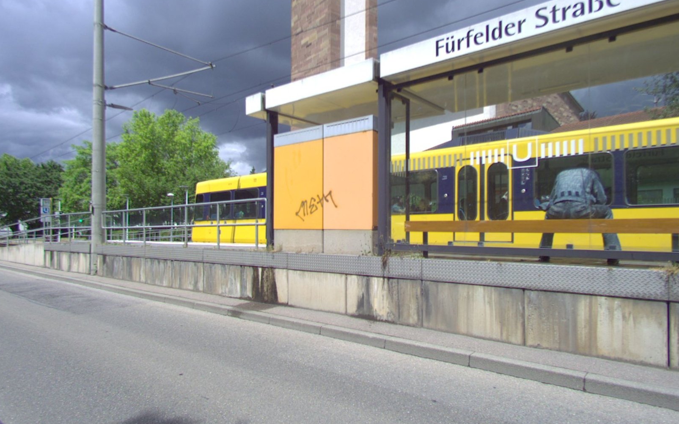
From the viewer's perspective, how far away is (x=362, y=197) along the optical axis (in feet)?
19.3

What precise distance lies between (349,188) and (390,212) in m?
0.71

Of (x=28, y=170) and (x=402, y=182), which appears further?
(x=28, y=170)

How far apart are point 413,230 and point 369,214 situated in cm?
66

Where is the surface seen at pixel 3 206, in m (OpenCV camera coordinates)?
(-49.87, -0.81, 61.42)

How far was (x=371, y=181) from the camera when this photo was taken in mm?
5799

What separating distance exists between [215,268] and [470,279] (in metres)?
5.00

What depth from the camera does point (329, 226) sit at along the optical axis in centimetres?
624

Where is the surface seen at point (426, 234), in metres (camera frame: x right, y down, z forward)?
(1.14, 0.29, 5.54)

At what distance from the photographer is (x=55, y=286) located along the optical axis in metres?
10.6

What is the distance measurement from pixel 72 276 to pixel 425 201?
436 inches

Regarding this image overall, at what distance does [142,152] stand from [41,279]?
2776cm

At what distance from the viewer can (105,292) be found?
31.0ft

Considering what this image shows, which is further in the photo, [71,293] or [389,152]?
[71,293]

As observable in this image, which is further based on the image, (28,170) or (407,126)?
(28,170)

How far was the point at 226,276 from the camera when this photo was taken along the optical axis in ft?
25.2

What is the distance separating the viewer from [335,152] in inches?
245

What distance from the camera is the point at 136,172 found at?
124 feet

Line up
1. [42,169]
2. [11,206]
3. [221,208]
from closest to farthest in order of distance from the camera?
[221,208] → [11,206] → [42,169]

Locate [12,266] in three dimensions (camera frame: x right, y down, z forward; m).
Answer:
(-12.29, 2.01, 15.53)

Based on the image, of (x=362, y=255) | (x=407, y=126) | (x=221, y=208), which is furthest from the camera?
(x=221, y=208)

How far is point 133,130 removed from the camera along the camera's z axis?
128 feet

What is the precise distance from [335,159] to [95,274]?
8.87m
